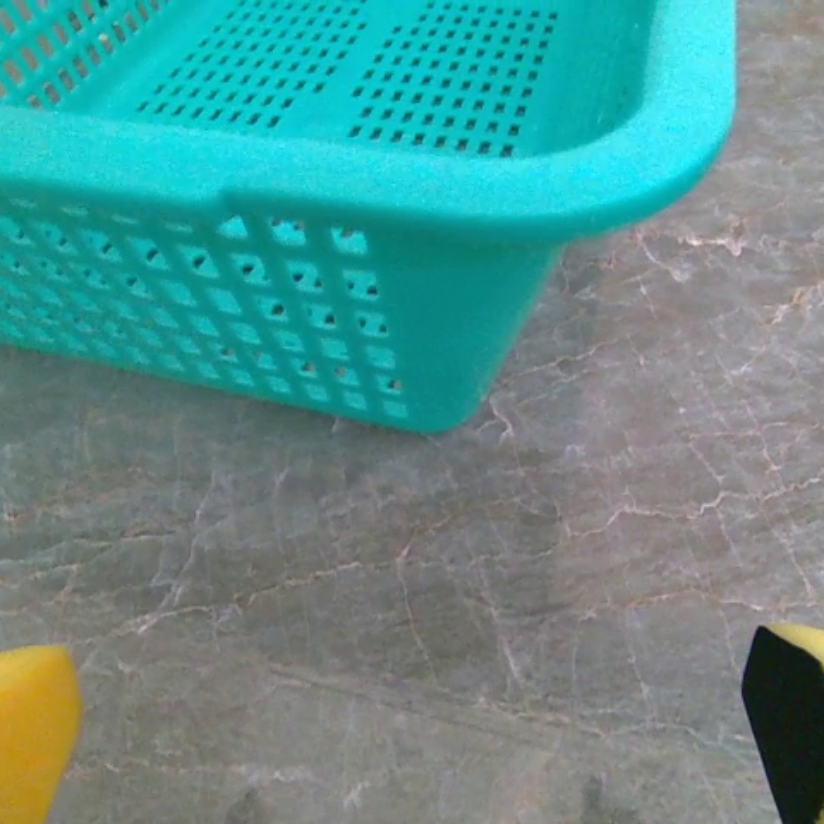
Query: What planar nudge makes the fingers point straight at the basket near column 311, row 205?
Result: Left: 1.3 cm; up: 5.9 cm
Query: What forward advance puts the fingertips level with the basket?
Result: Approx. 1.9 cm
